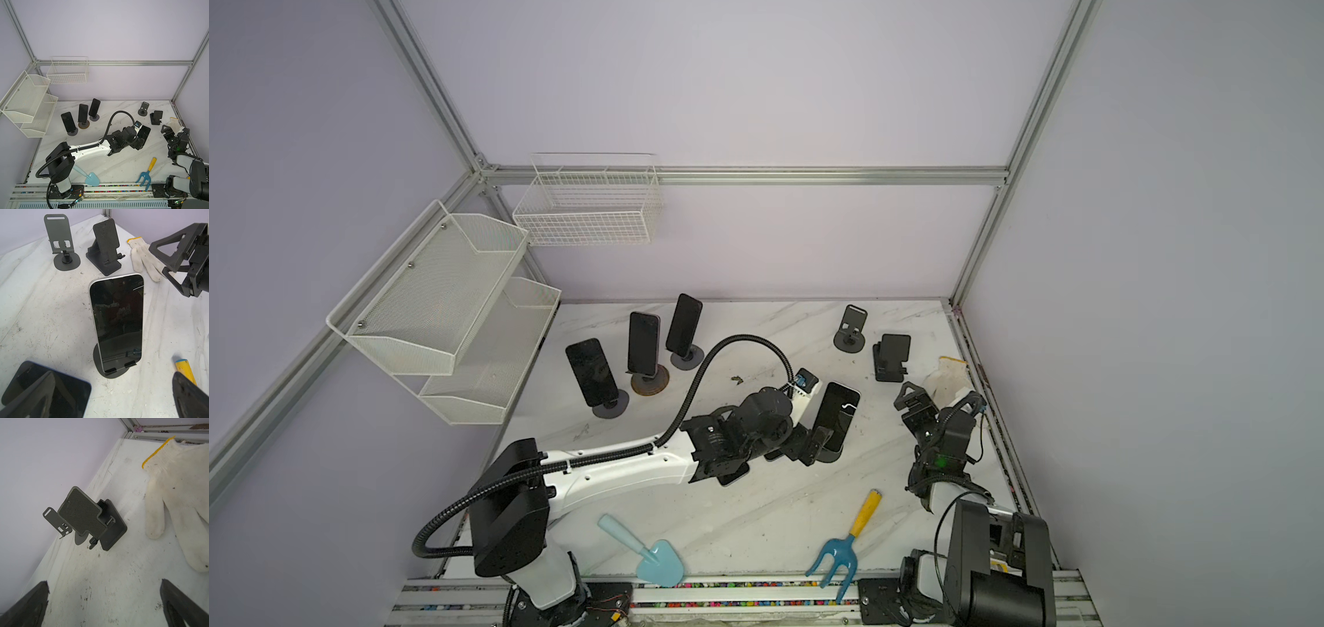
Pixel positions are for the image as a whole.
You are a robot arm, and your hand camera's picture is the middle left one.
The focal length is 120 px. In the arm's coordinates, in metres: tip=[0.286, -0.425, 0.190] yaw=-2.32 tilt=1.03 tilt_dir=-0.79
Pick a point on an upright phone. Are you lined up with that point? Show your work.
Upright phone: at (117, 321)
Spot straight below the gripper: (107, 387)
Gap right in the picture ≈ 0.009 m
Gap up in the picture ≈ 0.068 m
Picture right, in the arm's axes = (cos(yaw), sin(yaw)) = (cos(-2.32), sin(-2.32)) = (-0.681, -0.732)
Picture up, in the arm's axes = (-sin(yaw), cos(yaw)) = (0.732, -0.681)
Move = gap right * picture right + gap up * picture up = 0.009 * (-0.681, -0.732) + 0.068 * (0.732, -0.681) = (0.044, -0.053) m
Target = tip + move = (0.286, -0.425) + (0.044, -0.053) = (0.330, -0.478) m
Length of the move = sqrt(0.044^2 + (-0.053)^2) = 0.069 m
Lined up (within 0.02 m)? 0.069 >= 0.02, so no
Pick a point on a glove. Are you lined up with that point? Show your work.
Glove: at (139, 250)
Spot straight below the gripper: (107, 387)
Gap right in the picture ≈ 0.107 m
Gap up in the picture ≈ 0.397 m
Picture right, in the arm's axes = (cos(yaw), sin(yaw)) = (cos(-2.32), sin(-2.32)) = (-0.681, -0.732)
Picture up, in the arm's axes = (-sin(yaw), cos(yaw)) = (0.732, -0.681)
Move = gap right * picture right + gap up * picture up = 0.107 * (-0.681, -0.732) + 0.397 * (0.732, -0.681) = (0.218, -0.349) m
Target = tip + move = (0.286, -0.425) + (0.218, -0.349) = (0.504, -0.774) m
Length of the move = sqrt(0.218^2 + (-0.349)^2) = 0.411 m
Lined up (within 0.02 m)? 0.411 >= 0.02, so no
